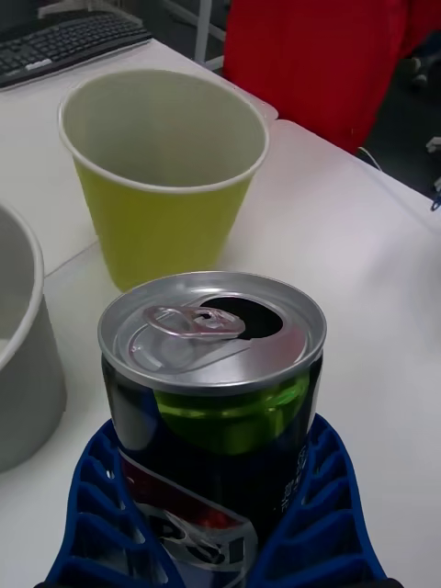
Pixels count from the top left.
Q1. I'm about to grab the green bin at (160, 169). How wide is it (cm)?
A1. Maybe 19.7 cm.

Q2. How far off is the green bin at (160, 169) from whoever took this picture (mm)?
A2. It's roughly 489 mm from the lens.

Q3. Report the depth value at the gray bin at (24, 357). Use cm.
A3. It's 23.8 cm away.

